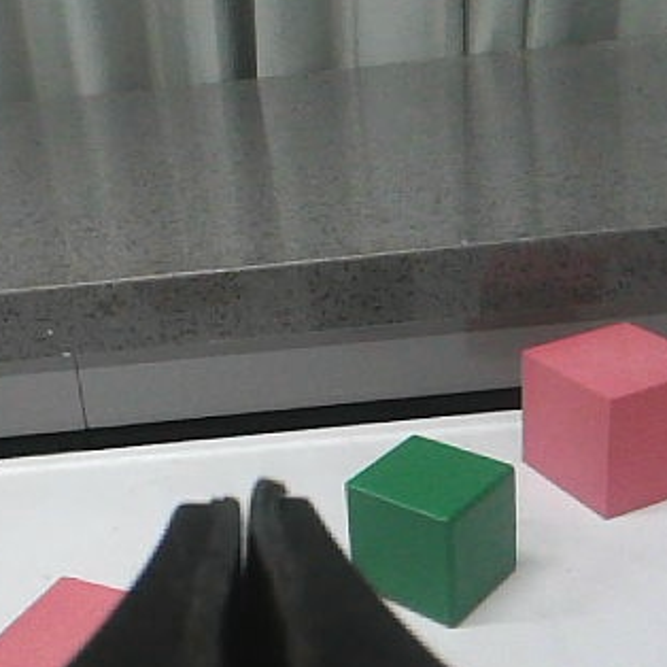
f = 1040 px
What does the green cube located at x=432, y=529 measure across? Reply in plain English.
The width of the green cube located at x=432, y=529 is 6.7 centimeters.
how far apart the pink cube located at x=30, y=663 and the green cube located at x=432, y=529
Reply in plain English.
The green cube located at x=432, y=529 lies at a distance from the pink cube located at x=30, y=663 of about 15.7 centimeters.
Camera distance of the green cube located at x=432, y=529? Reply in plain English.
The distance between the lens and the green cube located at x=432, y=529 is 39.4 centimeters.
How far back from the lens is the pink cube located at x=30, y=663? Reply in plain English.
From where the picture was taken, the pink cube located at x=30, y=663 is about 32.3 centimeters away.
